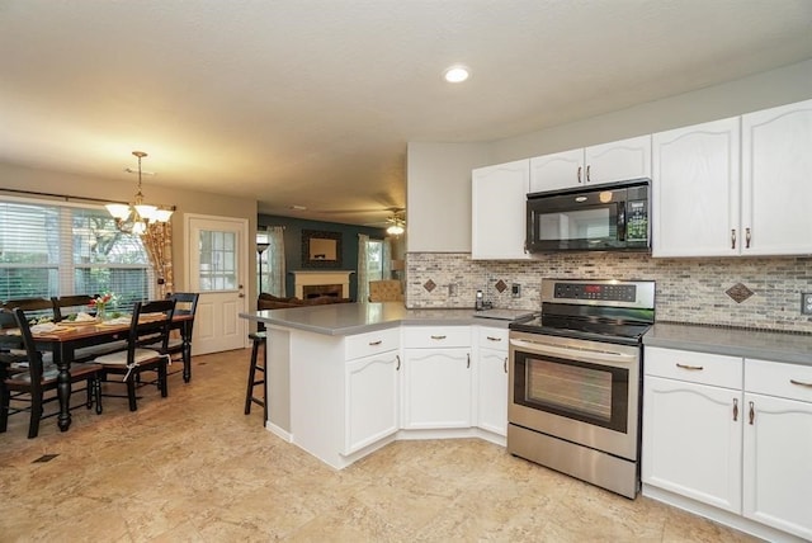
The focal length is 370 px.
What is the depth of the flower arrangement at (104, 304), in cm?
356.2
